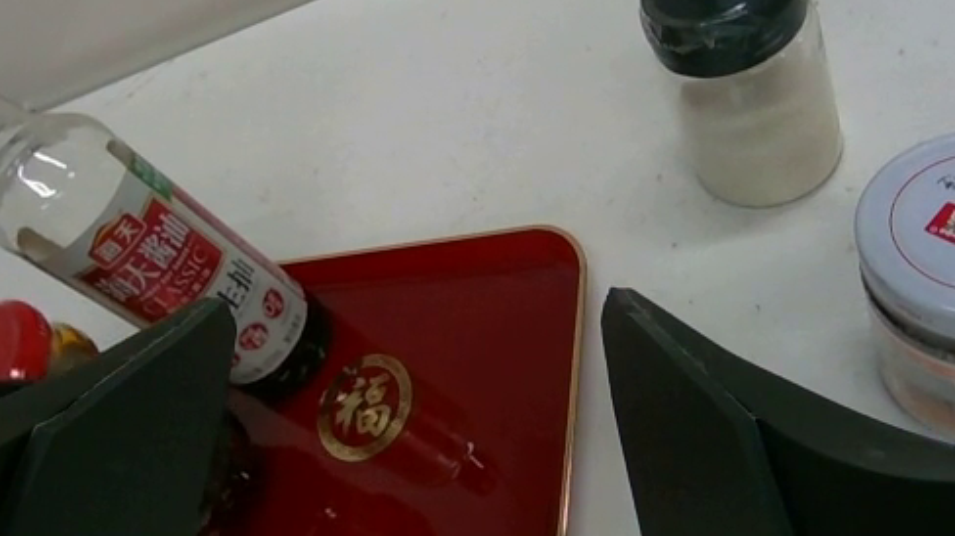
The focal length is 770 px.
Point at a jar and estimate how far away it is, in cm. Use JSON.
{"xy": [732, 26], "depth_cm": 26.7}
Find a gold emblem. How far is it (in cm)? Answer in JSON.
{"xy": [366, 403], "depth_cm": 38.3}
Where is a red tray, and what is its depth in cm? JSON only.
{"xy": [413, 468], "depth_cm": 34.9}
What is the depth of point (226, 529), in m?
0.381
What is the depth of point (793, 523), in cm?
7.0
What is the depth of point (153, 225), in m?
0.324
